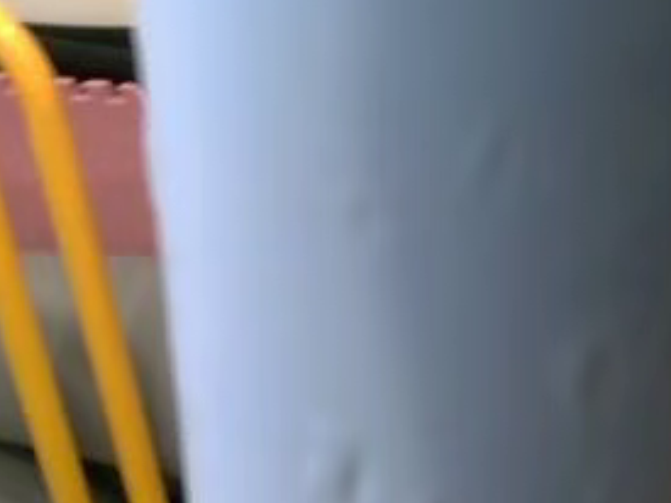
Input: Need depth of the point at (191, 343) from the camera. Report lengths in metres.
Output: 0.049
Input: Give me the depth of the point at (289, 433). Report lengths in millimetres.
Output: 44
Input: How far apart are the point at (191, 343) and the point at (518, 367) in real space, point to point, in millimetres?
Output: 18
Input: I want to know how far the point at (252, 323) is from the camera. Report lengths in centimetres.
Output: 4.4
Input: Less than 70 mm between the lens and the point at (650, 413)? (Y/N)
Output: Y
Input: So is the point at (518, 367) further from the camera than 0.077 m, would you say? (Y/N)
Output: N
